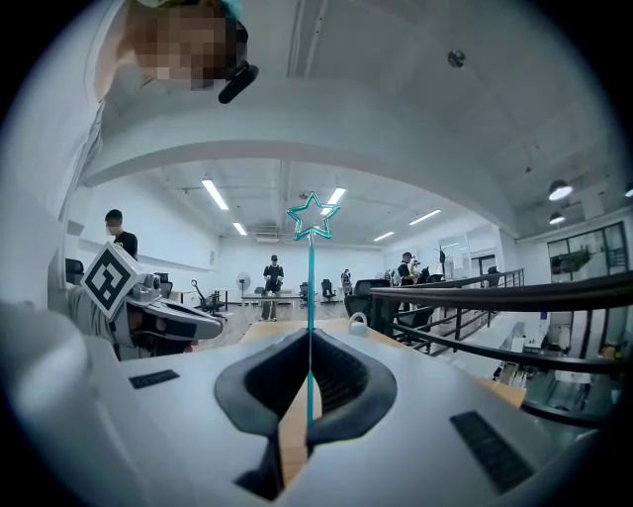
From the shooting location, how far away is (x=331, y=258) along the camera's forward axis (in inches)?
224.35

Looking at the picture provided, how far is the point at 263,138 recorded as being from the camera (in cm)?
98.1

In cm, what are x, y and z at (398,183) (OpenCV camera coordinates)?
(213.1, -185.4, 335.0)

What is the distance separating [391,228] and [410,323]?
4880mm

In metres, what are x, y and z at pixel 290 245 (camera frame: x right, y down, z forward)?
(-0.996, -0.406, 5.796)

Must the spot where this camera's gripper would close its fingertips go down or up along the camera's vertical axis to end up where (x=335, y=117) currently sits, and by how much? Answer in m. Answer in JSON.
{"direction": "up", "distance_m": 1.400}

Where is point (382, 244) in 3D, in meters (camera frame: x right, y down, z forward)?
(2.830, -0.480, 6.004)

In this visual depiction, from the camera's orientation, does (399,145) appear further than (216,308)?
No

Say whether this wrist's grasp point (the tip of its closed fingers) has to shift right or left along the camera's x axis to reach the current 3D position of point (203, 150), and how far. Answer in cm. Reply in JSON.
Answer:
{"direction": "left", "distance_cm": 96.4}

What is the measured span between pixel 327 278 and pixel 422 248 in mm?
3766

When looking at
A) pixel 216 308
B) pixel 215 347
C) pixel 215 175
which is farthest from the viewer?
pixel 216 308

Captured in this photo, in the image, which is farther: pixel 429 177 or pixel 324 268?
pixel 324 268

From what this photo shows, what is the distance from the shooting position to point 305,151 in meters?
1.130

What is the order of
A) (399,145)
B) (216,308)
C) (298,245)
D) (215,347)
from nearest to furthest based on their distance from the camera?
(399,145) → (215,347) → (216,308) → (298,245)

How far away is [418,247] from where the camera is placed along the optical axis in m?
4.957

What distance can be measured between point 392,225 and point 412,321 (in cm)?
485.4

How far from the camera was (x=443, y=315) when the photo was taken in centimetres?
252.1

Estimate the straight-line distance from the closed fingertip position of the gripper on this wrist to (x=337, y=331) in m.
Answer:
0.912

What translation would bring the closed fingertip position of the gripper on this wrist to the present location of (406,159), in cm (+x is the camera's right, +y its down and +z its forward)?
(98.9, -107.9, 118.7)

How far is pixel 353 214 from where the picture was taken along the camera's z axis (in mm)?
5077

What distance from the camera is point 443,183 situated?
1.427 meters

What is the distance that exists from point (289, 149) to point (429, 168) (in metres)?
1.619

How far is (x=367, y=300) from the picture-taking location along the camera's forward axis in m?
1.238

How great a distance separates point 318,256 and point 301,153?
15.085ft

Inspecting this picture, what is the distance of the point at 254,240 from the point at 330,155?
511.4cm

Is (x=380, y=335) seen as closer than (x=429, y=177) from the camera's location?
Yes

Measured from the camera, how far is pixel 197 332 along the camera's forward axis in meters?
0.150
